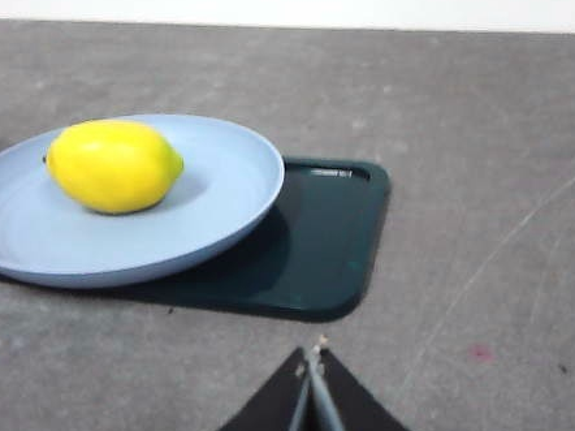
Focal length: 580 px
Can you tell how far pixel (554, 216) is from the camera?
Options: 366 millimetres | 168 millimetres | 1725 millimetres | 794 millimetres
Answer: 366 millimetres
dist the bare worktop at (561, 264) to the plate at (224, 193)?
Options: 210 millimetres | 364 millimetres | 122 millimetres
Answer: 210 millimetres
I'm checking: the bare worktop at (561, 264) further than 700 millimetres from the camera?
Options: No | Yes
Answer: No
